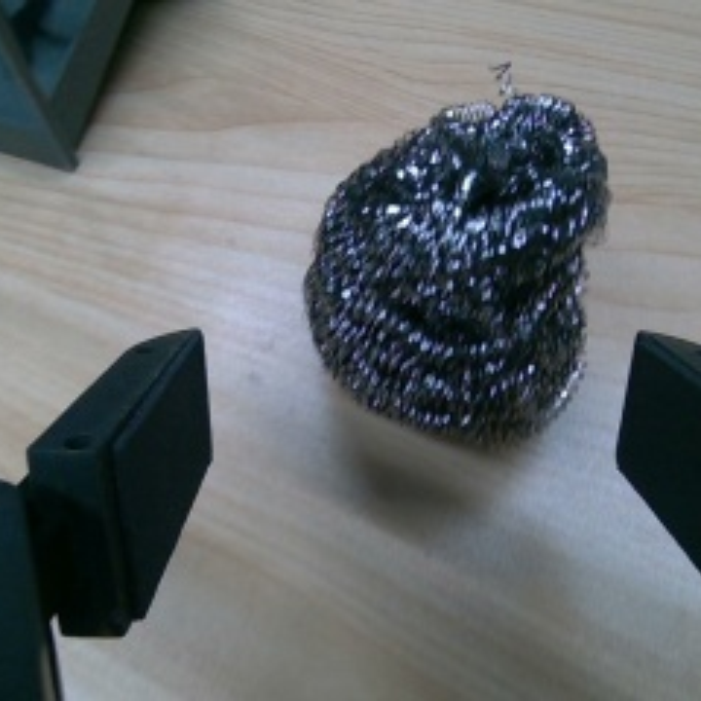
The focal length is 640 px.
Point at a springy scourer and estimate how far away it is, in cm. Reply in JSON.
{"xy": [445, 281], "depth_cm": 10.1}
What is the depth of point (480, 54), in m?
0.197
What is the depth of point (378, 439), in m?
0.140
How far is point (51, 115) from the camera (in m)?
0.167
